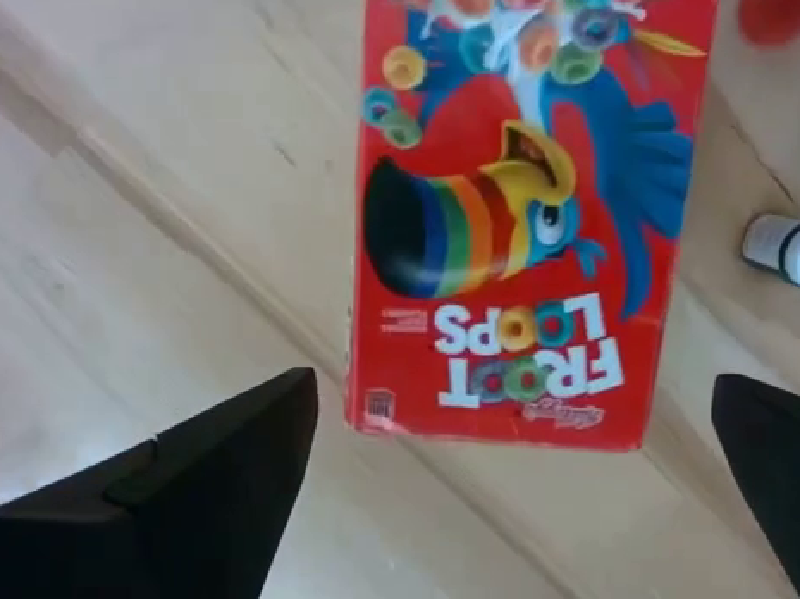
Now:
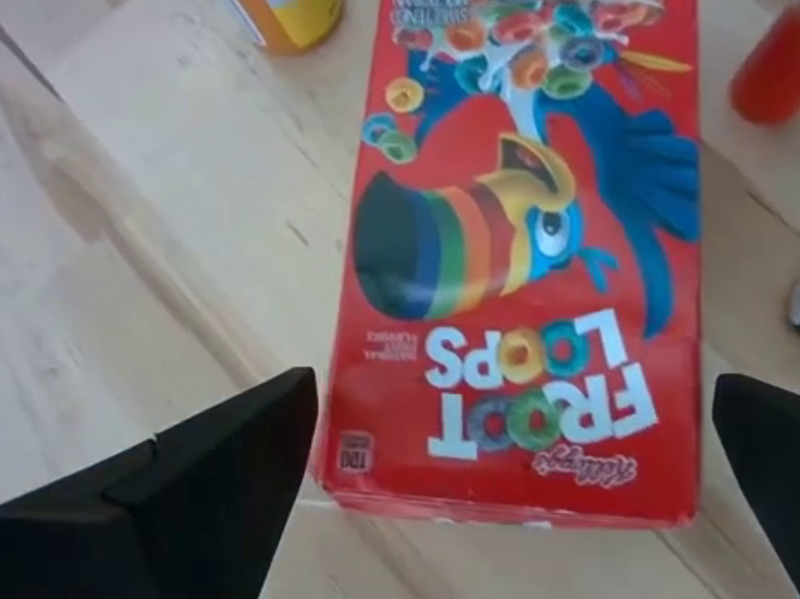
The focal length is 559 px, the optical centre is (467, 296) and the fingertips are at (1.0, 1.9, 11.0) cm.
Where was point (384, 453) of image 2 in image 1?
[403, 404]
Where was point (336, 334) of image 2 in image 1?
[355, 310]
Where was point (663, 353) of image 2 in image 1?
[635, 330]
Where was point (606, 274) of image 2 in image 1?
[595, 263]
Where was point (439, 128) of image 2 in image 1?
[442, 109]
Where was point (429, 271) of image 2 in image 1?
[436, 257]
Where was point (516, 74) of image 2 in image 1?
[524, 52]
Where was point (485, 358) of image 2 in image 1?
[486, 330]
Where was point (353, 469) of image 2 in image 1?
[379, 416]
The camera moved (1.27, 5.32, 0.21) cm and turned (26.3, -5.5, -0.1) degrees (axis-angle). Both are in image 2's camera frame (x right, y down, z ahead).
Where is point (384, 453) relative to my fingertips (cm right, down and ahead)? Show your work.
In image 1: (403, 404)
Lens distortion: small
Without the rotation = (403, 404) rotated by (-26.3, 5.5, 0.1) degrees = (449, 719)
Shift in y = 719 − 453 = 266 px
Pixels from centre = 719 − 296 = 423 px
Depth = (focal length × move down − pixels from centre × move ahead) / shift = (559 × 5.32 − 423 × 0.21) / 266 = (2973.88 − 88.83) / 266 = 2885.05 / 266 = 10.8 cm
Right of the camera = (x − centre x) × depth / focal length = (384 − 467) × 10.8 / 559 = -1.6 cm
Down from the camera = (y − centre y) × depth / focal length = (453 − 296) × 10.8 / 559 = 3.0 cm
Offset = (right, down, depth) − fingertips = (-1.6, 3.0, 10.8) − (1.0, 1.9, 11.0) = (-2.6, 1.1, -0.2) cm
If I closed now, would that point be between the fingertips? maybe
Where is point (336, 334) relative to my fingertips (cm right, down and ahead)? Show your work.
In image 1: (355, 310)
Lens distortion: small
Without the rotation = (355, 310) rotated by (-26.3, 5.5, 0.1) degrees = (400, 587)
Shift in y = 587 − 334 = 253 px
Pixels from centre = 587 − 296 = 291 px
Depth = (focal length × move down − pixels from centre × move ahead) / shift = (559 × 5.32 − 291 × 0.21) / 253 = (2973.88 − 61.11) / 253 = 2912.77 / 253 = 11.5 cm
Right of the camera = (x − centre x) × depth / focal length = (336 − 467) × 11.5 / 559 = -2.7 cm
Down from the camera = (y − centre y) × depth / focal length = (334 − 296) × 11.5 / 559 = 0.8 cm
Offset = (right, down, depth) − fingertips = (-2.7, 0.8, 11.5) − (1.0, 1.9, 11.0) = (-3.7, -1.1, 0.5) cm
If I closed now, would that point be between the fingertips? maybe
